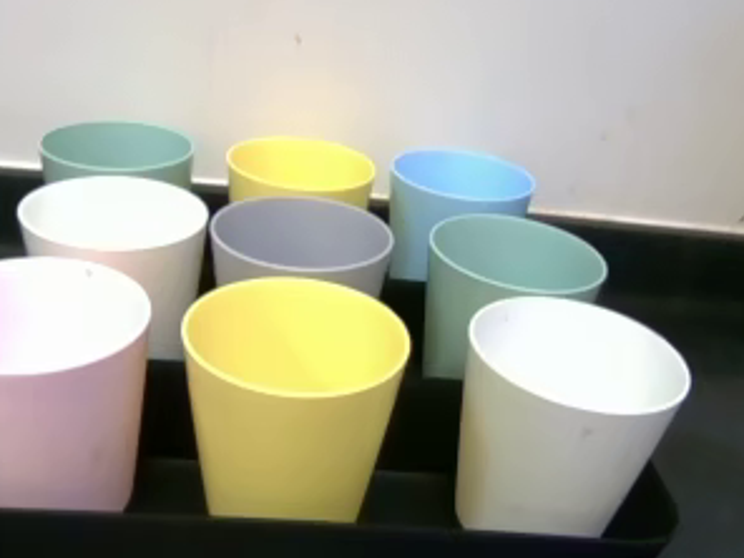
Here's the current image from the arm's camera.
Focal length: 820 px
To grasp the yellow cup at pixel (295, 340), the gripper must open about 6.7 centimeters.
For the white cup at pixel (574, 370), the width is 6.7 centimeters.
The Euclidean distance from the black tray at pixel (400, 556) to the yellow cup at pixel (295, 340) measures 9.3 centimeters.
